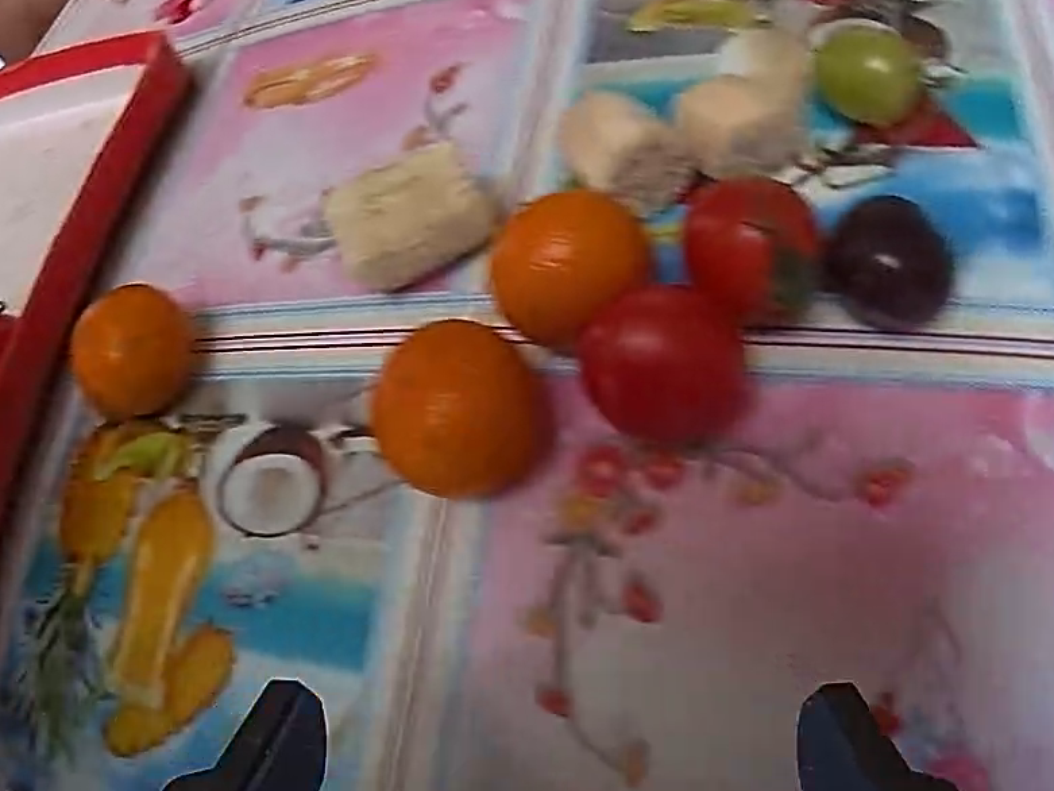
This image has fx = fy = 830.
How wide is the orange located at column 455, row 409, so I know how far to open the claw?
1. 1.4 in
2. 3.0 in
1
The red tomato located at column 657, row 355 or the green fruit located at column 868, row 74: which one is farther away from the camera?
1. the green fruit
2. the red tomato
1
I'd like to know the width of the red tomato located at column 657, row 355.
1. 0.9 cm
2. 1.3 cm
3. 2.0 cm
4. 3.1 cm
4
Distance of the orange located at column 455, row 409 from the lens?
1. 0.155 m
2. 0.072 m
1
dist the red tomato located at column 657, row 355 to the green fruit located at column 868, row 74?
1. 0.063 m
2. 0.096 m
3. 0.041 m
2
